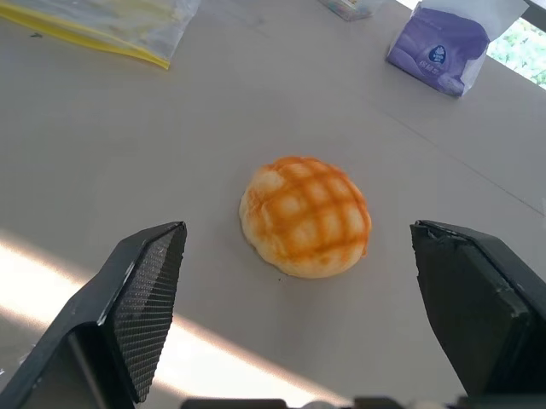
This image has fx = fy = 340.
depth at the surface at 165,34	12.4 inches
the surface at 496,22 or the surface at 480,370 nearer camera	the surface at 480,370
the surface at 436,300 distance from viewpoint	3.3 inches
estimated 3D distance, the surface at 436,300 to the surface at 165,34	13.0 inches
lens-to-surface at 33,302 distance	6.3 inches
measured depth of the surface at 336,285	8.6 inches
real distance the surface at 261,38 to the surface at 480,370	15.5 inches
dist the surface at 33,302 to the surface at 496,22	21.4 inches
